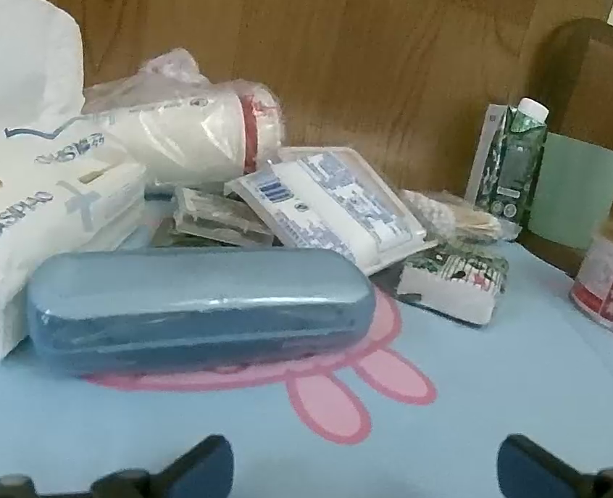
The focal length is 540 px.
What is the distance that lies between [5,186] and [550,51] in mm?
473

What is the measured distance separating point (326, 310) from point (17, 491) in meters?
0.141

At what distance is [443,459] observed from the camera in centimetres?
17.4

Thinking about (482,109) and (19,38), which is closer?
(19,38)

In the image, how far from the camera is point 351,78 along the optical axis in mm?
464

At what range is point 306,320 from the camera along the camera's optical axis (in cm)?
20.3

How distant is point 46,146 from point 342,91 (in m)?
0.290

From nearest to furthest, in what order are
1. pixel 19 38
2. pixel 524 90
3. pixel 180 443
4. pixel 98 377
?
pixel 180 443 → pixel 98 377 → pixel 19 38 → pixel 524 90

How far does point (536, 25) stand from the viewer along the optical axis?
0.450 meters

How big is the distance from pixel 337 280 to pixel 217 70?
0.304 m

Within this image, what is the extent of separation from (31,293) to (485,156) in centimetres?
38.4

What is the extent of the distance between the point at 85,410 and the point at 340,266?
117mm

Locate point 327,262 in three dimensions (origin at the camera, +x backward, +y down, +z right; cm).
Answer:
(-22.6, 0.6, 0.9)

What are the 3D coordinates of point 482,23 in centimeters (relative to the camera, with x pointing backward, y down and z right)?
(-44.7, -21.2, 15.4)

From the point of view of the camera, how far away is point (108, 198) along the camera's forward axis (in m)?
0.252

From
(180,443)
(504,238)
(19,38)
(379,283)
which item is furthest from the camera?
(504,238)

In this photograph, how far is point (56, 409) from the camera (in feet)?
0.534

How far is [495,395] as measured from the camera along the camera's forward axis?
21.5 cm

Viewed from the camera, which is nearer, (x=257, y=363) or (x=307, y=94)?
(x=257, y=363)

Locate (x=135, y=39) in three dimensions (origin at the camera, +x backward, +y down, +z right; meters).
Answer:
(-0.432, -0.185, -0.153)

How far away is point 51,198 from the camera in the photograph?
21.4 cm

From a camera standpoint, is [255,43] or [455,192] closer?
[255,43]

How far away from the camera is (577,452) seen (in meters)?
0.185
